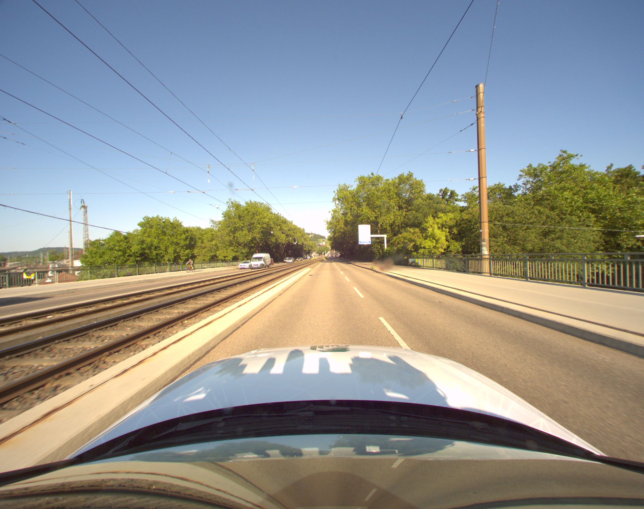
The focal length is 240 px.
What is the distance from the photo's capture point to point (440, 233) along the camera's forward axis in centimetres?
2587

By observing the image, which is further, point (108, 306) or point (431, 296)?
point (431, 296)

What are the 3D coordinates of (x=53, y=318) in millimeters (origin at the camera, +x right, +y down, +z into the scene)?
(-7538, 1782, 6641)

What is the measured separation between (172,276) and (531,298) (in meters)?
28.1

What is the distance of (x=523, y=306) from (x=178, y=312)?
30.3 feet

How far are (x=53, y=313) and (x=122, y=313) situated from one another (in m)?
2.46

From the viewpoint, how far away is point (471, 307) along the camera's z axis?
22.8 ft

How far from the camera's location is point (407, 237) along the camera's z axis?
30101mm

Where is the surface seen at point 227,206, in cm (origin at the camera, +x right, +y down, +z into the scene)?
(-2501, -1155, 6090)

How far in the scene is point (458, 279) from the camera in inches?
490

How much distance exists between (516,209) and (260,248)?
215 ft

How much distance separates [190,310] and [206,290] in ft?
13.8

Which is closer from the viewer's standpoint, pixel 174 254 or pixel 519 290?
pixel 519 290

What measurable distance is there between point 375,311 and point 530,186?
109 feet

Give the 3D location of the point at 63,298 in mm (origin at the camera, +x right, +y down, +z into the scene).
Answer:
(-13323, 2285, 12226)

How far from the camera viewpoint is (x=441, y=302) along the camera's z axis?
7696mm

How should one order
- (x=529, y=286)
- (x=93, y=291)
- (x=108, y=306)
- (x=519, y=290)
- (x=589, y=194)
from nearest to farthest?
1. (x=108, y=306)
2. (x=519, y=290)
3. (x=529, y=286)
4. (x=93, y=291)
5. (x=589, y=194)

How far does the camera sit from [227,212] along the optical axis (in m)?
57.6

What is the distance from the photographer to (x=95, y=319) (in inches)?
227

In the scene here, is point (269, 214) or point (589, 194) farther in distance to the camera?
point (269, 214)

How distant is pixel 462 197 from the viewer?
3252 cm

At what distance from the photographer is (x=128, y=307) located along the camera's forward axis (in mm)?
7697

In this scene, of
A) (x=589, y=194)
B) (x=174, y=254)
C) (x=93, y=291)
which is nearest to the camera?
(x=93, y=291)
